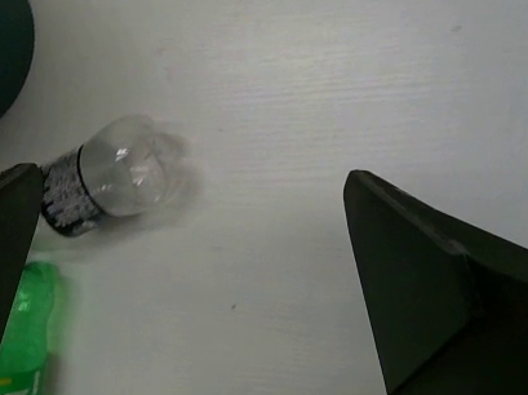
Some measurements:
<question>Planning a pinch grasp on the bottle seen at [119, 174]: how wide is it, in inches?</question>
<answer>about 2.2 in</answer>
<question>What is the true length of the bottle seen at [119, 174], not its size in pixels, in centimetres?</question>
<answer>about 10.3 cm</answer>
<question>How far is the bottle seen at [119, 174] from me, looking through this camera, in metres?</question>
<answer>about 0.322 m</answer>
